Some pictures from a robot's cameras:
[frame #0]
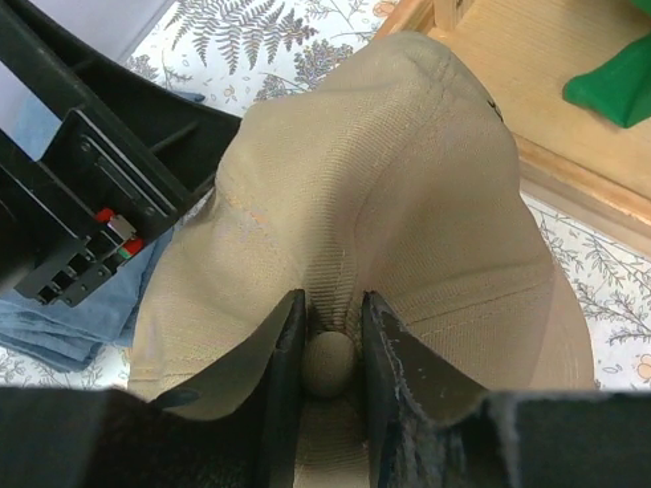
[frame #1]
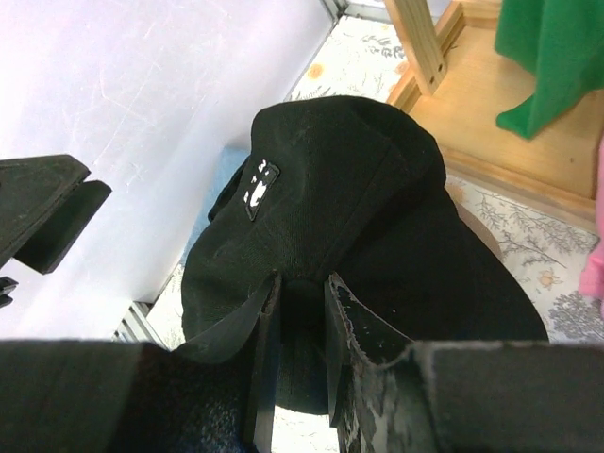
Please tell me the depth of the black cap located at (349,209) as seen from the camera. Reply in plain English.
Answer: The distance from the camera to the black cap located at (349,209) is 15 cm.
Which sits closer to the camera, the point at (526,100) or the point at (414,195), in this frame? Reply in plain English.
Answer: Between the point at (526,100) and the point at (414,195), the one more in the foreground is the point at (414,195).
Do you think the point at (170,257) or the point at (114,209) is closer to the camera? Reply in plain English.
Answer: Checking the point at (170,257) against the point at (114,209), the one with less depth is the point at (114,209).
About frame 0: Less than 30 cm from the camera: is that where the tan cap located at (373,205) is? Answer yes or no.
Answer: yes
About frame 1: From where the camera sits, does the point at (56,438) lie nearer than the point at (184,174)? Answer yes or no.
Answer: yes
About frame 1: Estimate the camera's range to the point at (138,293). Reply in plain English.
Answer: Judging by eye, the point at (138,293) is 76 cm from the camera.
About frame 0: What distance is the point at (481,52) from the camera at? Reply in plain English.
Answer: From where the picture was taken, the point at (481,52) is about 42 cm away.
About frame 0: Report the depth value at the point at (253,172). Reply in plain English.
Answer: The point at (253,172) sits 18 cm from the camera.
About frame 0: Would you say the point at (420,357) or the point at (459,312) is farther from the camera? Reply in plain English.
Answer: Of the point at (420,357) and the point at (459,312), the camera is farther from the point at (459,312).
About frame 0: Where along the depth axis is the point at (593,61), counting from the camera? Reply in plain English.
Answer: The point at (593,61) appears at a camera distance of 40 cm.
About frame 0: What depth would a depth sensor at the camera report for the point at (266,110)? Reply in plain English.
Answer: The camera's distance to the point at (266,110) comes out to 19 cm.
